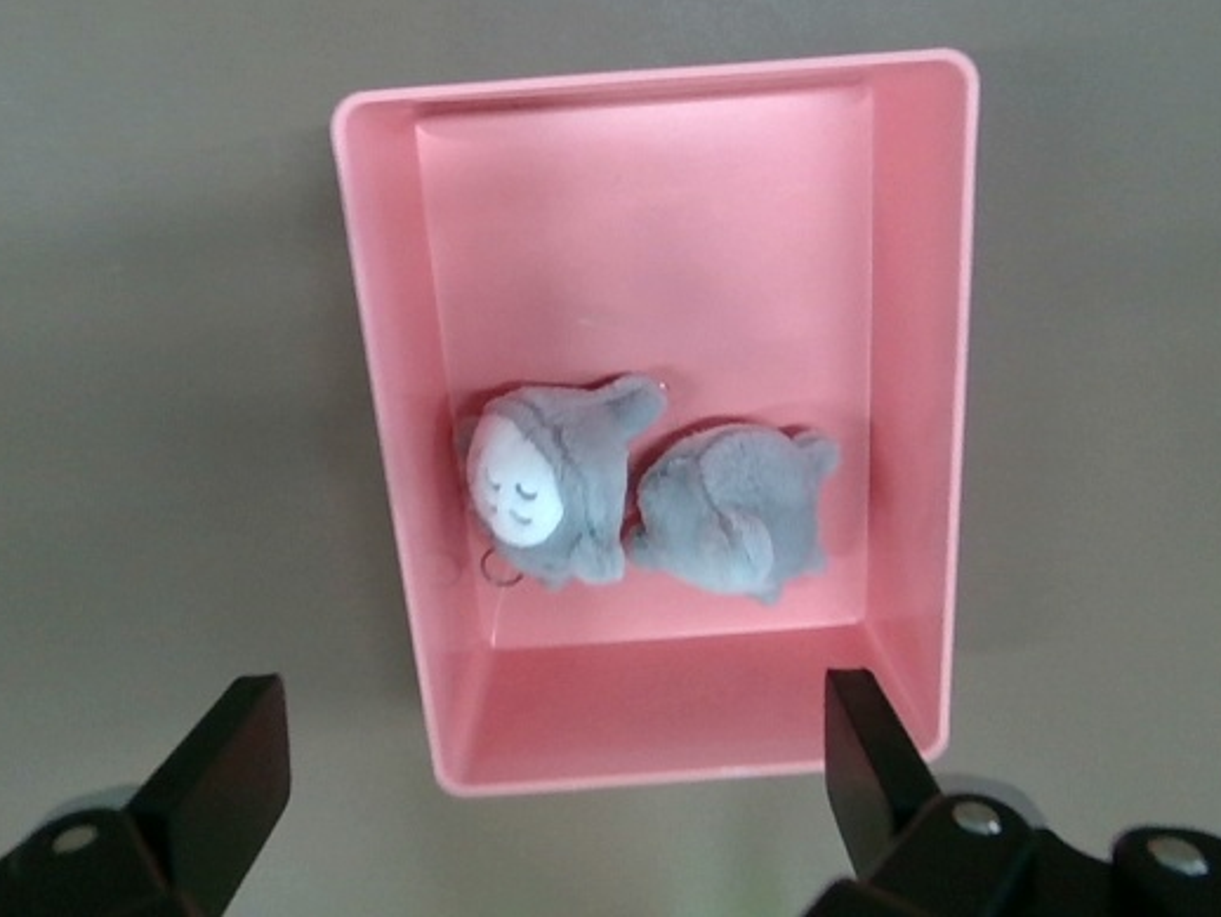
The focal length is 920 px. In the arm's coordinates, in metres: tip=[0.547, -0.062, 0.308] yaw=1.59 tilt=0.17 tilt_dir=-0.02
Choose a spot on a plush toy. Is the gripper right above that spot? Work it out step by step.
Plush toy: at (729, 503)
Going straight down, the gripper lands at: (590, 299)
Offset right in the image ≈ 0.062 m
Offset up in the image ≈ -0.079 m
Image right, in the arm's axes = (cos(yaw), sin(yaw)) = (cos(1.59), sin(1.59)) = (-0.019, 1.000)
Image up, in the arm's axes = (-sin(yaw), cos(yaw)) = (-1.000, -0.019)
Move = offset right * image right + offset up * image up = 0.062 * (-0.019, 1.000) + (-0.079) * (-1.000, -0.019) = (0.078, 0.064) m
Target = tip + move = (0.547, -0.062) + (0.078, 0.064) = (0.625, 0.002) m
Length of the move = sqrt(0.078^2 + 0.064^2) = 0.101 m
Lined up (within 0.02 m)? 0.101 >= 0.02, so no
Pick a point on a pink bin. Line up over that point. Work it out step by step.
Pink bin: at (743, 234)
Going straight down, the gripper lands at: (590, 299)
Offset right in the image ≈ 0.077 m
Offset up in the image ≈ 0.032 m
Image right, in the arm's axes = (cos(yaw), sin(yaw)) = (cos(1.59), sin(1.59)) = (-0.019, 1.000)
Image up, in the arm's axes = (-sin(yaw), cos(yaw)) = (-1.000, -0.019)
Move = offset right * image right + offset up * image up = 0.077 * (-0.019, 1.000) + 0.032 * (-1.000, -0.019) = (-0.033, 0.076) m
Target = tip + move = (0.547, -0.062) + (-0.033, 0.076) = (0.514, 0.014) m
Length of the move = sqrt((-0.033)^2 + 0.076^2) = 0.083 m
Lined up before the move (within 0.02 m)? 0.083 >= 0.02, so no
